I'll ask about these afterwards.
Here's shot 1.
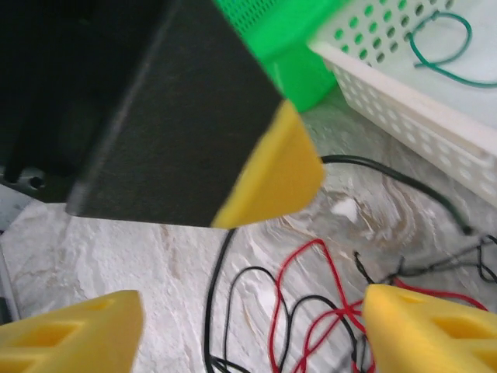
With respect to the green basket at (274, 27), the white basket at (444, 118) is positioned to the right in the frame.
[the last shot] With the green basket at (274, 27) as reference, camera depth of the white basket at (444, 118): closer.
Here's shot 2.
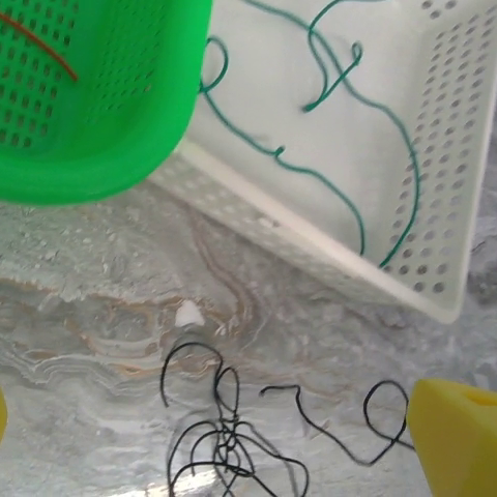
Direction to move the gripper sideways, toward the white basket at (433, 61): right.
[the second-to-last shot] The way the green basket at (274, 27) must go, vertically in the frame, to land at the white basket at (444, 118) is down.
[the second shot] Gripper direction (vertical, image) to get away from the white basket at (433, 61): down.
